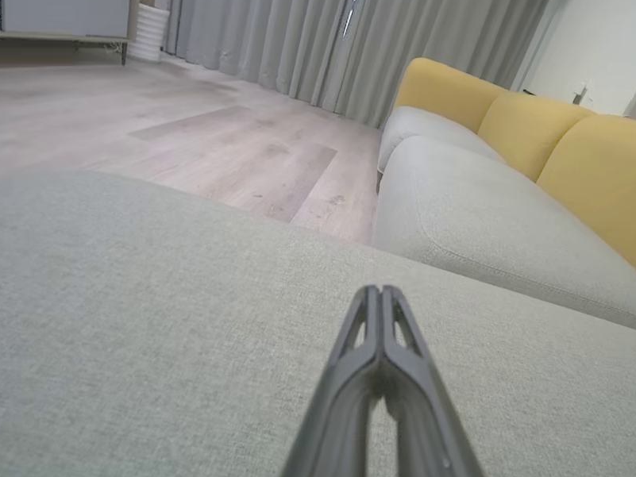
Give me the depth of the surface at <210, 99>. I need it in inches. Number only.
100.8
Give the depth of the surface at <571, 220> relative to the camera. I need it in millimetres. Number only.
925
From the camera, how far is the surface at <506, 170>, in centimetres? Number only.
129.6
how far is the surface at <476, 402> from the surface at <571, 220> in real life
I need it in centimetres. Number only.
90.2
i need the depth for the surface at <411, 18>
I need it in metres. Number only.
3.212
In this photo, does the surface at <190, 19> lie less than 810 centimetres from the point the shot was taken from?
Yes.
